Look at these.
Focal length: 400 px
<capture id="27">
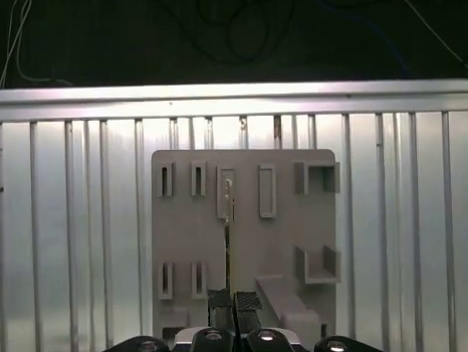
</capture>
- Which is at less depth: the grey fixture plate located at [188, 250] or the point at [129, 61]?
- The grey fixture plate located at [188, 250]
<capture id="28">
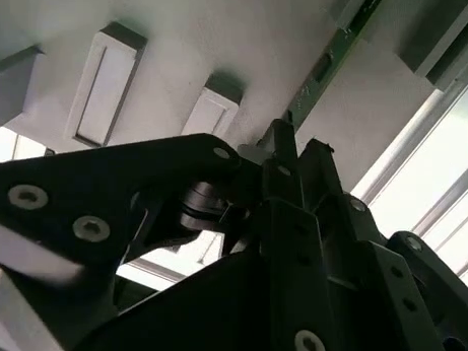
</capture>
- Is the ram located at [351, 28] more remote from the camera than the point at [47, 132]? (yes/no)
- No
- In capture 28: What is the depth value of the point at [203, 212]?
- 11.4 cm
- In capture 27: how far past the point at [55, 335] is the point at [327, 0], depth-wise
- 84.2 cm
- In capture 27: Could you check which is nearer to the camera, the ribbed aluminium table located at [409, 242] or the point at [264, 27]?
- The ribbed aluminium table located at [409, 242]
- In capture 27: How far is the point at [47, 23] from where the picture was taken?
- 120.4 cm
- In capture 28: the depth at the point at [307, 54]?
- 17.0 cm
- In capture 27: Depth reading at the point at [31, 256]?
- 43.9 cm
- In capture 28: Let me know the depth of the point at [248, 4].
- 16.2 cm
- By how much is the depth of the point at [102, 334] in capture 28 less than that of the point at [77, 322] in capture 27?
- 38.4 cm
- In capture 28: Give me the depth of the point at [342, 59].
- 14.8 cm
